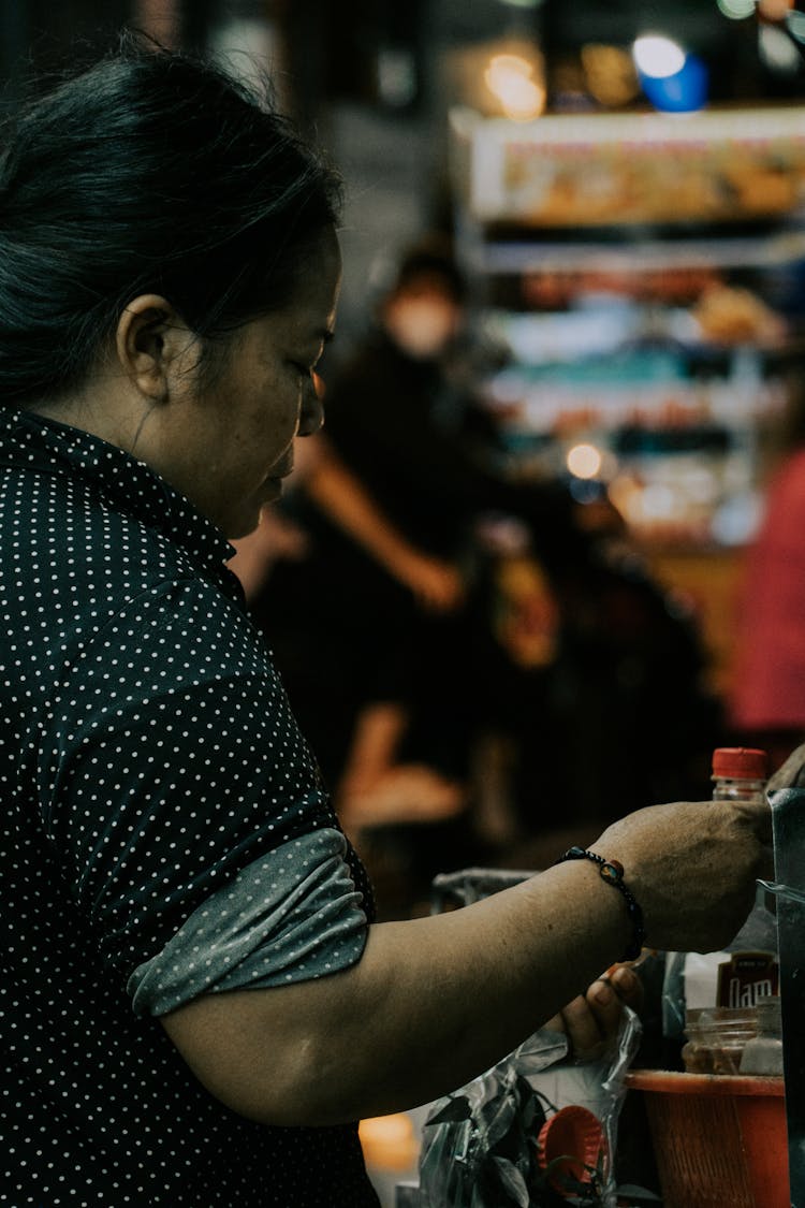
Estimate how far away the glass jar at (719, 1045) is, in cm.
165.9
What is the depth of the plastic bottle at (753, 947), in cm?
170.0
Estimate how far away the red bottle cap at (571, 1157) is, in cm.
164.5
